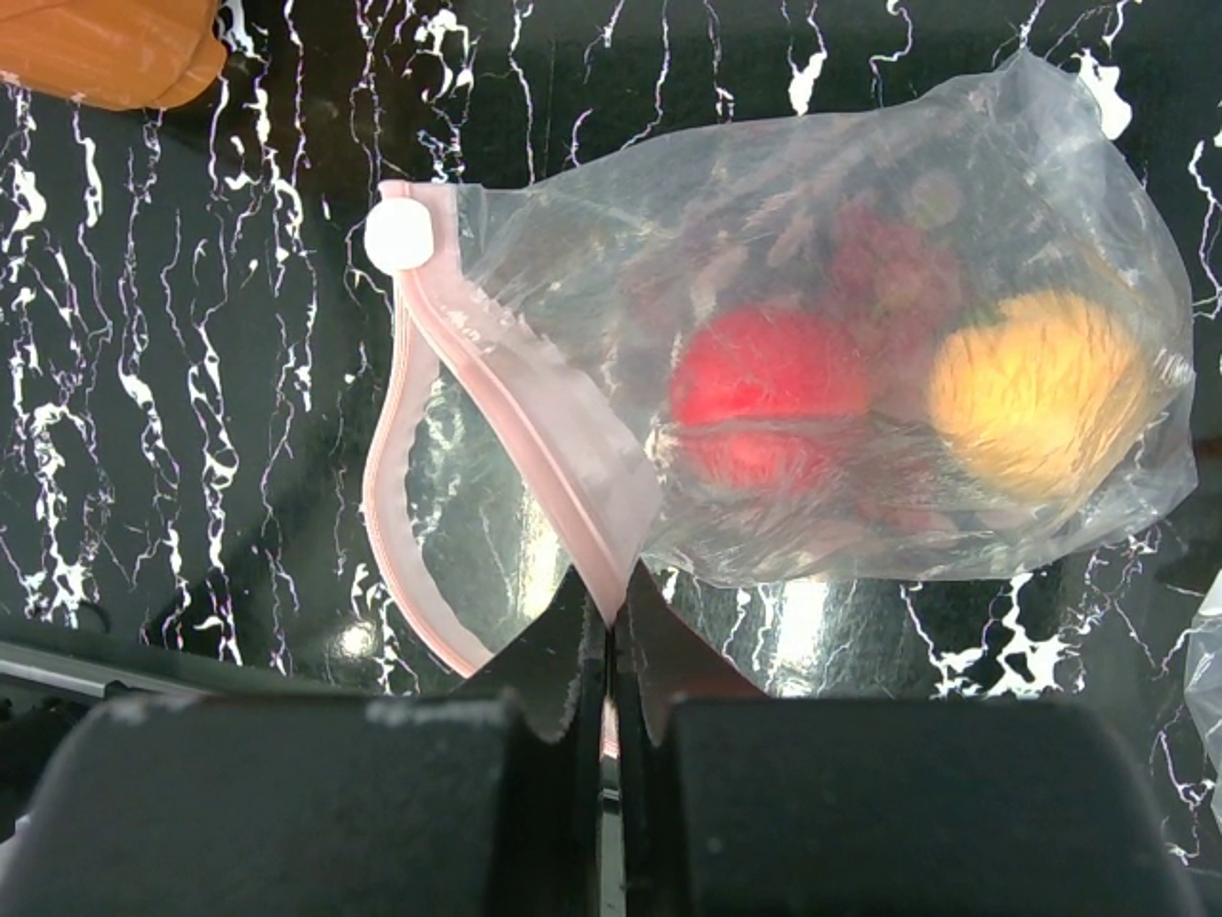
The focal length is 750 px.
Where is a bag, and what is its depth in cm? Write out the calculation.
Pixel: (881, 342)
Endpoints: (721, 126), (812, 573)
Apparent span = √((812 - 721)² + (573 - 126)²) = 456 px
Physical span ≈ 22.6 cm
Distance = focal length × physical span / apparent span = 750 × 22.6 / 456 = 37.2 cm
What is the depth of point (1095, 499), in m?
0.34
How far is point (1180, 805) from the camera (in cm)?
35.8
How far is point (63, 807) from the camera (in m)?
0.03
